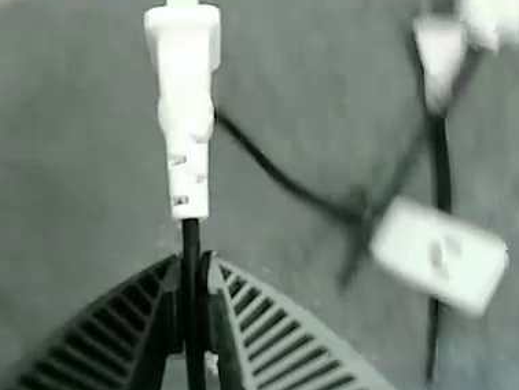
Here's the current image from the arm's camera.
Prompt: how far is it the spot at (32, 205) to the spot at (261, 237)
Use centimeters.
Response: Roughly 14.5 cm.

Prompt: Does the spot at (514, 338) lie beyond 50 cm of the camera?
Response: No.

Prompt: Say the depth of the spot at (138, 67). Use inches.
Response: I'd say 14.3 in.

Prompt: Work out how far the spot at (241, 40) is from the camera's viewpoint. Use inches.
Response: The depth is 13.6 in.

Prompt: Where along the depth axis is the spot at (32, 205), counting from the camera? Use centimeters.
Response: It's 36.1 cm away.

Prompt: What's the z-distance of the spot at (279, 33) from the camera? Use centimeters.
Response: Close to 34.0 cm.

